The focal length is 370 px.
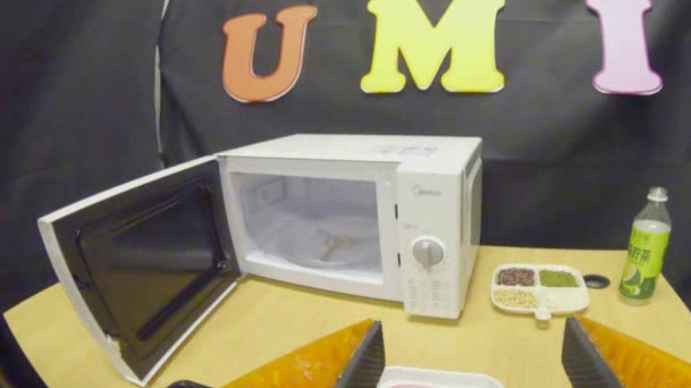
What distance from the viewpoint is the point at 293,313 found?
0.56 m

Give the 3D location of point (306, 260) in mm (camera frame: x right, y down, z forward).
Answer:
(-74, 134, 648)

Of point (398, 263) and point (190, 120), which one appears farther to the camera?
point (190, 120)

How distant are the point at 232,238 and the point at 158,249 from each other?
0.18m

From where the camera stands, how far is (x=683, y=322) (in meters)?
0.34

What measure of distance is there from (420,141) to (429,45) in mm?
301

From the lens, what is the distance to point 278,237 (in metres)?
0.72

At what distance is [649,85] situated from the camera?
56.0 centimetres

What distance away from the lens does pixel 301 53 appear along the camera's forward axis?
2.972 ft

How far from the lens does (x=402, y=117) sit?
0.86 metres

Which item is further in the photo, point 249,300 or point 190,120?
point 190,120

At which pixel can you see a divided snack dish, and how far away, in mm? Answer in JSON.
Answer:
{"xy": [537, 287], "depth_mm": 534}

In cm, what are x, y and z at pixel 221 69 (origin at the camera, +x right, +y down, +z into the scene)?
(-38.1, -38.7, 96.0)

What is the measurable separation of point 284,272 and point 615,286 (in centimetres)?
60.1

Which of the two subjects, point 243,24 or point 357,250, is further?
point 243,24

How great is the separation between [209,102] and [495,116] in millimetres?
786

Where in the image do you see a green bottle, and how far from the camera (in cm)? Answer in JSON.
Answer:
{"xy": [643, 245], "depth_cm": 39.3}

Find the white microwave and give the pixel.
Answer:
[367, 220]

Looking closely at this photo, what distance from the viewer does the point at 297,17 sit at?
0.88m

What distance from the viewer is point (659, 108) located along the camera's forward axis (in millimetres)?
562
